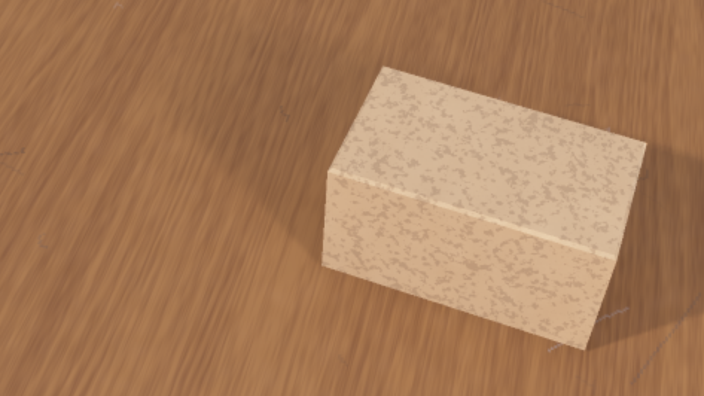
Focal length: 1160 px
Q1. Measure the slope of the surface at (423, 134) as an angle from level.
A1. 0 degrees

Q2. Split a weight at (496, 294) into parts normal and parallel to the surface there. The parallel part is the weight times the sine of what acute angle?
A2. 90 degrees

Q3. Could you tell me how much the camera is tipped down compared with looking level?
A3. 49 degrees

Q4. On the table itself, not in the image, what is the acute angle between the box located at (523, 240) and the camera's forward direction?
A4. 74 degrees

